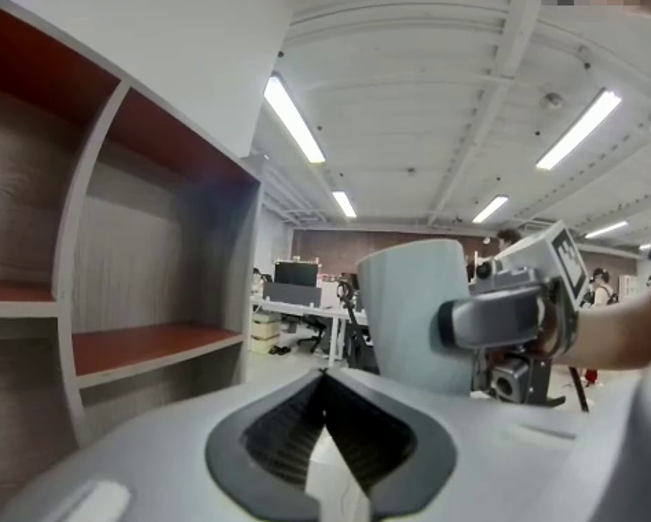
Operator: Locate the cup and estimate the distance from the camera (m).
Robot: (412, 311), 0.11 m
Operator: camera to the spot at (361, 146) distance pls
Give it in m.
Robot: The spot at (361, 146) has a depth from the camera of 2.56 m.
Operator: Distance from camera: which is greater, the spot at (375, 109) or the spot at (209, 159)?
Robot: Seen from the camera, of the spot at (375, 109) and the spot at (209, 159) the further one is the spot at (375, 109).
